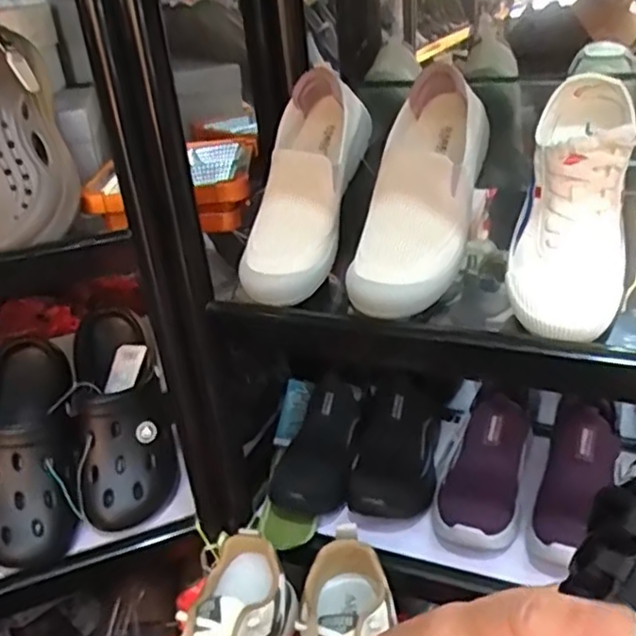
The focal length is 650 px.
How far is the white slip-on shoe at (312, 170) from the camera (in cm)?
63.4
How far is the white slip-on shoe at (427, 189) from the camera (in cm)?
58.3
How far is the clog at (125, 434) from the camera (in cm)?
79.3
